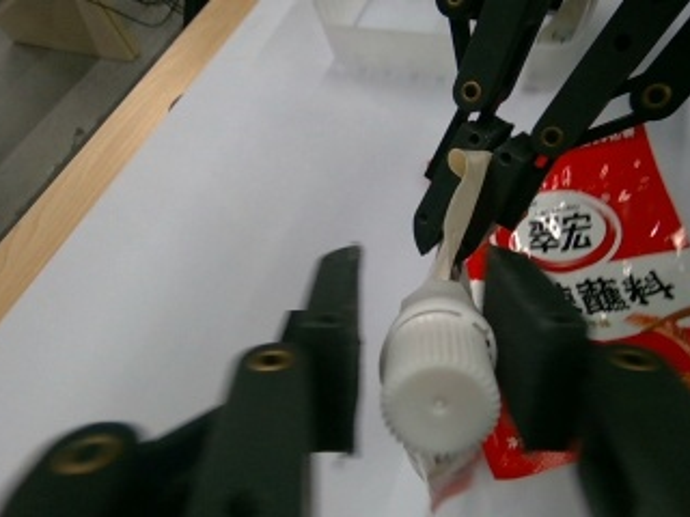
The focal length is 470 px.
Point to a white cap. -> (438, 378)
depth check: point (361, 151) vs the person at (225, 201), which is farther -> not visible
